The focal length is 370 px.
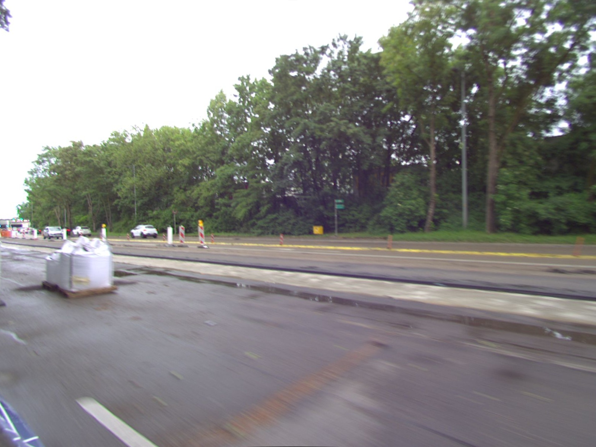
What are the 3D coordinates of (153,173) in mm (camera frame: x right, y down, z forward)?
(-17357, -5899, 44480)

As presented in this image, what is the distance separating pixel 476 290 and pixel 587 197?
16.3m

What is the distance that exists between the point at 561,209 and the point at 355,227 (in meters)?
13.5

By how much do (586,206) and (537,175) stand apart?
142 inches

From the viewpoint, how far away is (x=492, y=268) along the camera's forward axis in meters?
10.7

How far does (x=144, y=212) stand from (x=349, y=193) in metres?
27.9

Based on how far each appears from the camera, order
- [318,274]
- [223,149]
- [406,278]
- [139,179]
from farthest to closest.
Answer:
[139,179] > [223,149] > [318,274] > [406,278]

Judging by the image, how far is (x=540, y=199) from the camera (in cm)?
2166

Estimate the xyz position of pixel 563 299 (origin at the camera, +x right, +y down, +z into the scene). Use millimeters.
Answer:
(4799, 1337, 6757)

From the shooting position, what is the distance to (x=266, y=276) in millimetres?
10913

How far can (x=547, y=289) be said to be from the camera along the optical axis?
24.1 ft

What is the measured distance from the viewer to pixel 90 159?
2277 inches

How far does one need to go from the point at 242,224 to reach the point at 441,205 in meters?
19.7

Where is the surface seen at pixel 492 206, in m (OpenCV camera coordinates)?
(11.22, -0.93, 21.55)

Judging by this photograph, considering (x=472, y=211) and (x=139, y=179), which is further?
(x=139, y=179)

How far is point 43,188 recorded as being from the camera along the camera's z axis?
70.5 meters

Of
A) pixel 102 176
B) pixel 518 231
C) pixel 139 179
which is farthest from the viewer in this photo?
pixel 102 176

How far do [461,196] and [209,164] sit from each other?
2839cm

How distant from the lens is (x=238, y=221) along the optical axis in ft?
137

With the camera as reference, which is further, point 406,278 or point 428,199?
point 428,199

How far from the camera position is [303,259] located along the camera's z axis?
47.2 ft

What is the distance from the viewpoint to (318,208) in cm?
3275
